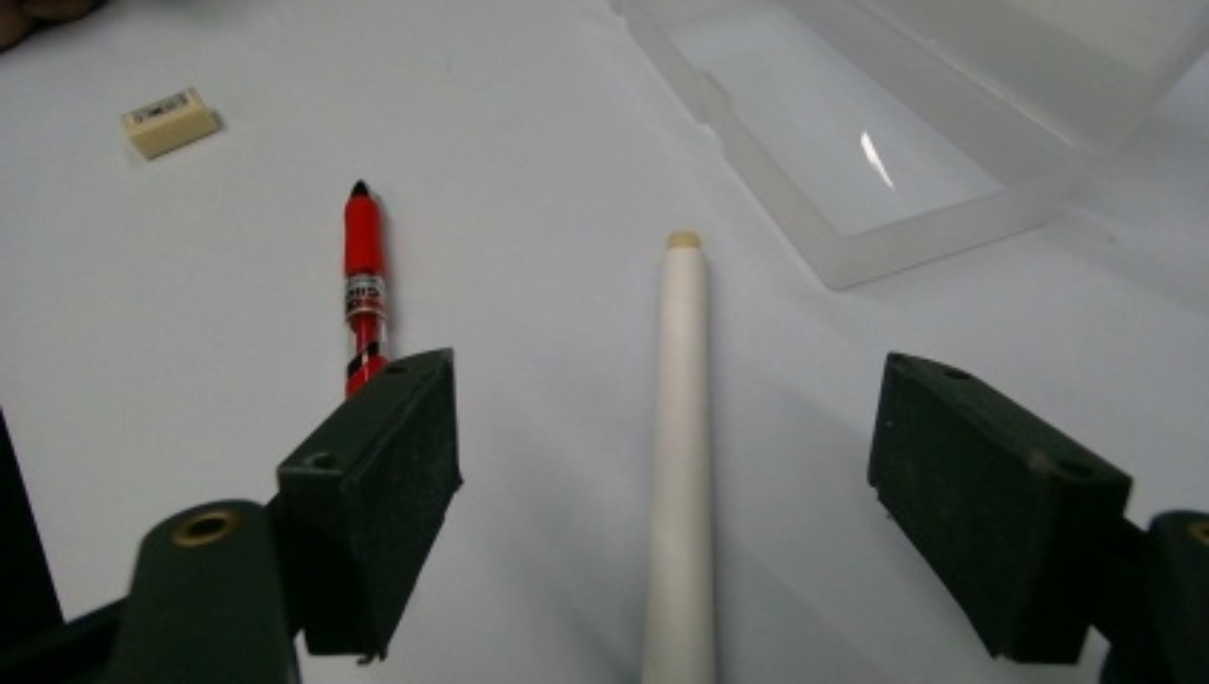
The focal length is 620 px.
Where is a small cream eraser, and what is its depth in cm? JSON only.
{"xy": [169, 121], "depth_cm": 26.2}
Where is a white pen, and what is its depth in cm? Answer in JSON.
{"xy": [682, 457], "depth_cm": 13.6}
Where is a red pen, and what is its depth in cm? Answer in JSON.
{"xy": [363, 292], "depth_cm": 18.0}
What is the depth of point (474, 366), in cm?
17.0
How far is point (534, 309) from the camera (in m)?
0.18
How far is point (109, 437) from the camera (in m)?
0.17
